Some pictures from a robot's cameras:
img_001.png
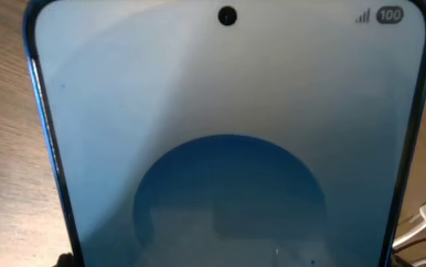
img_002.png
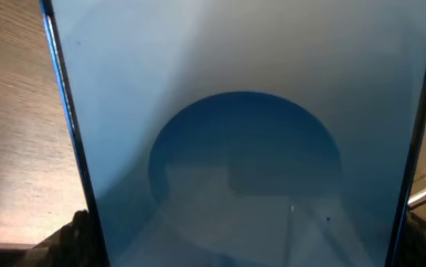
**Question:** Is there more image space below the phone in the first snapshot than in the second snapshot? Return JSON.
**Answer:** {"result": "no"}

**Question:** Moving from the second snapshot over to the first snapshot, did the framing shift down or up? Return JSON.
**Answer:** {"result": "up"}

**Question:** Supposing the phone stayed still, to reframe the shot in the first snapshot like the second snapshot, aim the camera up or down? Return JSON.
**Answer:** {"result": "down"}

